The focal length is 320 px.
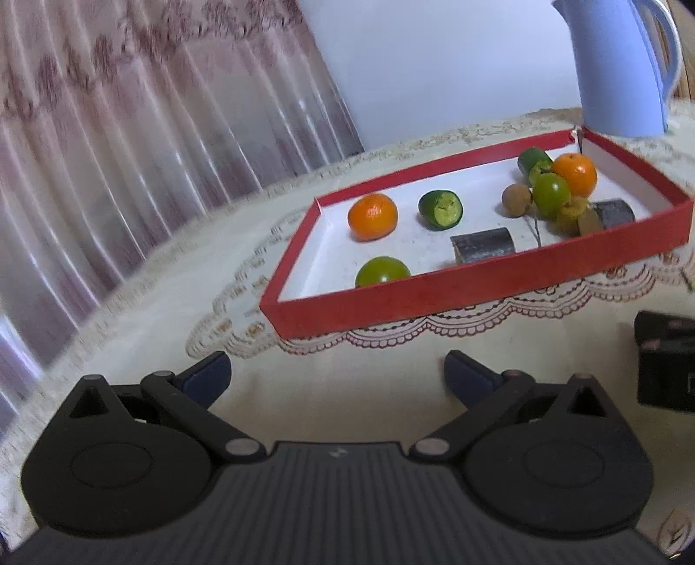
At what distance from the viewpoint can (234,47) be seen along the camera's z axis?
0.873 meters

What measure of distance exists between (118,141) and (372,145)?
97.3 centimetres

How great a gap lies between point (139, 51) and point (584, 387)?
1105 mm

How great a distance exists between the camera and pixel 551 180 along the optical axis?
0.199m

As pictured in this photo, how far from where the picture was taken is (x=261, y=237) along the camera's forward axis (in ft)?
1.410

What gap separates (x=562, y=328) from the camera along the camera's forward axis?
0.140m

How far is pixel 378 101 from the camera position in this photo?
3.725 feet

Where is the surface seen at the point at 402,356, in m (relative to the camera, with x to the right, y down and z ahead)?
(0.035, 0.045, 0.175)

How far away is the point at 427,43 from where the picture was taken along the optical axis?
0.883 meters

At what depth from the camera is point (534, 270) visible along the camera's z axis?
0.156 m

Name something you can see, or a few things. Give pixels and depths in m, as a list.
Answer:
- red tray (478,289): 0.171 m
- counter (152,330): 0.327 m

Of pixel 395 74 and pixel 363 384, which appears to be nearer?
pixel 363 384

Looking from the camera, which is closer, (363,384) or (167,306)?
(363,384)

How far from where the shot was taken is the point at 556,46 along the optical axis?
2.167 ft

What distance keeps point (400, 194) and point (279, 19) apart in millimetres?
1186

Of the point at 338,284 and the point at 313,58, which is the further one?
the point at 313,58

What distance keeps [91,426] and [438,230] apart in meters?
0.263

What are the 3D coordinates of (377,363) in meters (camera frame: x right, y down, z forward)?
(0.022, 0.049, 0.177)
